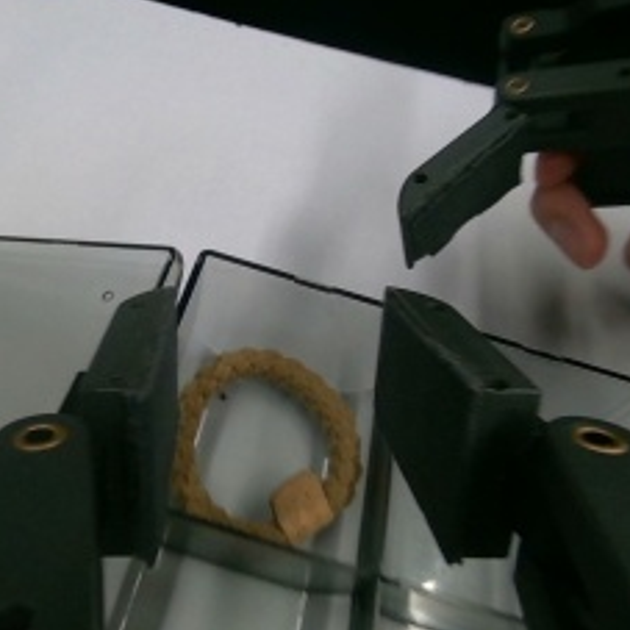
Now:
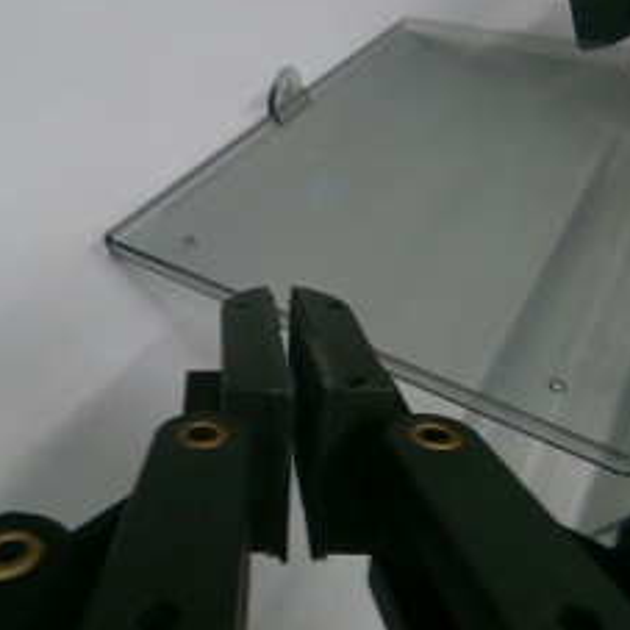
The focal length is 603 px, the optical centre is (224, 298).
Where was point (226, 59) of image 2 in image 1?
out of view
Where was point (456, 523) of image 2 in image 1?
on the gripper
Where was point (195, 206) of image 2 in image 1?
out of view
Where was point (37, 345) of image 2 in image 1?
out of view
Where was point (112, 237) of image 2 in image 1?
out of view
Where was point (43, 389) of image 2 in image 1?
out of view
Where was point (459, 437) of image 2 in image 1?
on the gripper
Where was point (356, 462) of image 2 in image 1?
on the gripper
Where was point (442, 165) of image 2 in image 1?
out of view
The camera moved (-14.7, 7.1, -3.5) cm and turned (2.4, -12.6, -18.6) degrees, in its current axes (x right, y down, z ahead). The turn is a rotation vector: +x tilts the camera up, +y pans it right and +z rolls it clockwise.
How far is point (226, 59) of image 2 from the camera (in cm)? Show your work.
Same point in image 1: out of view, so can't triangulate
Depth ≈ 22.3 cm
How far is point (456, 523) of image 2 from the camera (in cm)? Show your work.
Same point in image 1: it moves with the camera, so can't triangulate
Depth ≈ 5.5 cm
